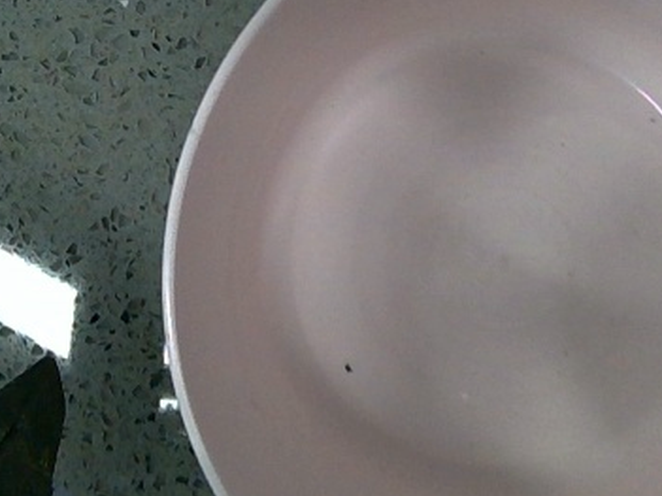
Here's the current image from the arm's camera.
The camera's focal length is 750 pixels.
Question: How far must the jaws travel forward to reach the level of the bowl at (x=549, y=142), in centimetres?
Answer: about 5.6 centimetres

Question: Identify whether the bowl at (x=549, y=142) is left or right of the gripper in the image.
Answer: right

